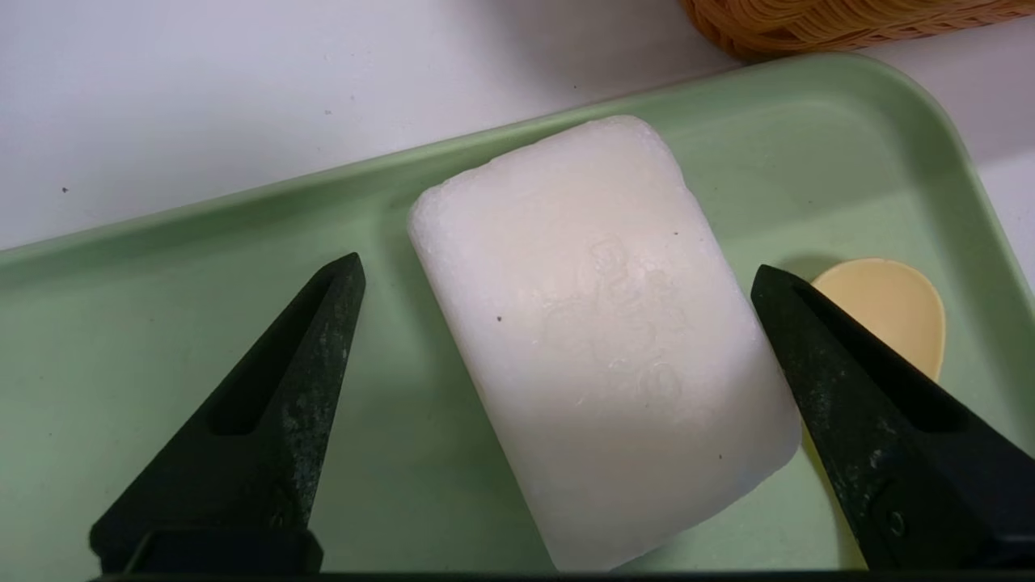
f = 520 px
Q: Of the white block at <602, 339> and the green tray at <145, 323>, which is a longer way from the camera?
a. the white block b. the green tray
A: b
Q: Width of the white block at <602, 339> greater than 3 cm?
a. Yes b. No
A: a
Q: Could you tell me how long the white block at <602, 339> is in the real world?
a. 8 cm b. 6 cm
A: a
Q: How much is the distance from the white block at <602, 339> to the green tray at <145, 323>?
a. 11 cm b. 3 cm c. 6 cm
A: a
